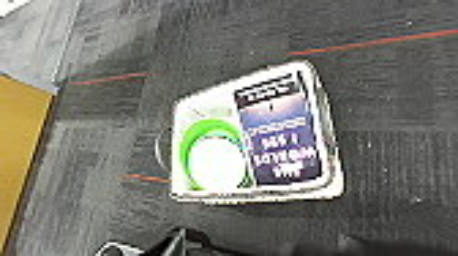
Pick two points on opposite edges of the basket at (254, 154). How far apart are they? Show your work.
True size ≈ 29.9 cm
Edges: (250, 74), (257, 199)
Size in the image = √((257 − 250)² + (199 − 74)²) = 125 px
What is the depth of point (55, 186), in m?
1.154
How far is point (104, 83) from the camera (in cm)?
119.3
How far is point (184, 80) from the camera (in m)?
0.937
